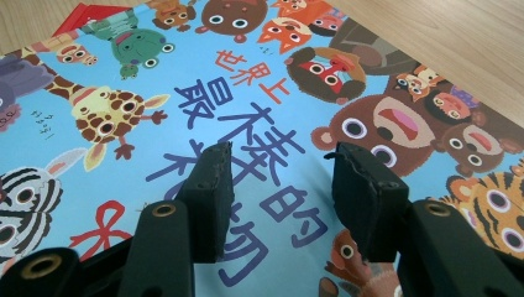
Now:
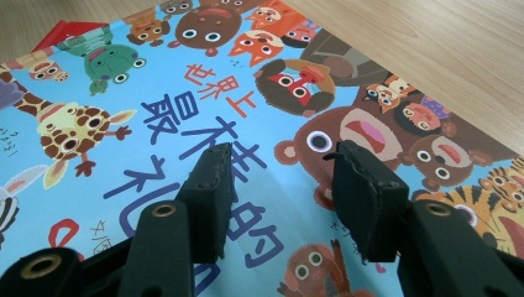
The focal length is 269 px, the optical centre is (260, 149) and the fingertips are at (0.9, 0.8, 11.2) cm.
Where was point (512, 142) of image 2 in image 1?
out of view
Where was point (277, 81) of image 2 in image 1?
[308, 68]
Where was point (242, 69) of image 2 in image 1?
[273, 57]
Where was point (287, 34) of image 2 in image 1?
[314, 22]
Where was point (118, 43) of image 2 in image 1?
[144, 28]
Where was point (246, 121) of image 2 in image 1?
[281, 108]
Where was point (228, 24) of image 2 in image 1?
[254, 10]
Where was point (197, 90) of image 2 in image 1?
[229, 77]
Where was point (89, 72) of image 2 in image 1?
[118, 56]
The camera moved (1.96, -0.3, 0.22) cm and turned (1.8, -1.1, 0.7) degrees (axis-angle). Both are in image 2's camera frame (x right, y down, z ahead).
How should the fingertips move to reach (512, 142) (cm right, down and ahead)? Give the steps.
In image 1: out of view, so can't triangulate
Depth by eye: about 14.5 cm
Right of the camera = (x - centre x) * depth / focal length = (512 - 260) * 14.5 / 269 = 13.6 cm
Down from the camera = (y - centre y) * depth / focal length = (142 - 149) * 14.5 / 269 = -0.4 cm
From the fingertips = (right, down, depth) - fingertips = (13.6, -0.4, 14.5) - (0.9, 0.8, 11.2) = (12.7, -1.2, 3.3) cm
Between the fingers? no
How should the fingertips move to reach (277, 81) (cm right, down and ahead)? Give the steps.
In image 1: (308, 68)
Lens distortion: small
Corrected for the turn = (308, 68) rotated by (-1.8, 1.1, -0.7) degrees = (312, 76)
Parallax in x = 312 - 277 = 35 px
Pixels from centre = 312 - 260 = 52 px
Depth = (focal length * move right - pixels from centre * move ahead) / parallax = (269 * 1.96 - 52 * 0.22) / 35 = (527.24 - 11.44) / 35 = 515.8 / 35 = 14.7 cm
Right of the camera = (x - centre x) * depth / focal length = (277 - 260) * 14.7 / 269 = 0.9 cm
Down from the camera = (y - centre y) * depth / focal length = (81 - 149) * 14.7 / 269 = -3.7 cm
From the fingertips = (right, down, depth) - fingertips = (0.9, -3.7, 14.7) - (0.9, 0.8, 11.2) = (0.0, -4.5, 3.5) cm
Between the fingers? no
